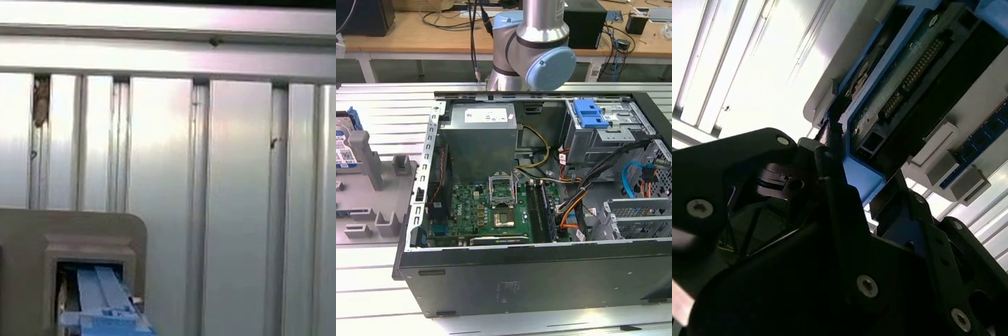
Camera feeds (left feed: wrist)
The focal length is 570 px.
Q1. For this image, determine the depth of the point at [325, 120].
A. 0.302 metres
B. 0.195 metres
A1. A

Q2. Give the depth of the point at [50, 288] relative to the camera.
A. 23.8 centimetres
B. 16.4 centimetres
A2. A

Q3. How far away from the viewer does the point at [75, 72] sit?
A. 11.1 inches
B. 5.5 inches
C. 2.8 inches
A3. A

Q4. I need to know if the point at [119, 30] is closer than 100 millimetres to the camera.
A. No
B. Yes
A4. A

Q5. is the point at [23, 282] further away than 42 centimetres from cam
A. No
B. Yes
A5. A

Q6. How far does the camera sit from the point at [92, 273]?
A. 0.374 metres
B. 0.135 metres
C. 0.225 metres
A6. C

